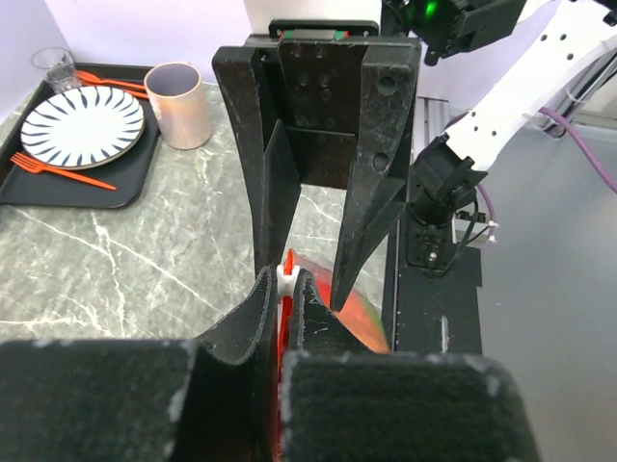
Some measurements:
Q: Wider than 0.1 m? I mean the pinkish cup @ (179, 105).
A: No
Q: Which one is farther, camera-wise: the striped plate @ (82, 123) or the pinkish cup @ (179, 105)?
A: The striped plate
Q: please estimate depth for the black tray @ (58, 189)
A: Roughly 60 cm
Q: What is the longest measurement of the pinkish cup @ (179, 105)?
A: Roughly 14 cm
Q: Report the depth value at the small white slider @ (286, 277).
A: Roughly 13 cm
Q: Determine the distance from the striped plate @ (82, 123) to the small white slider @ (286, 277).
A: Roughly 70 cm
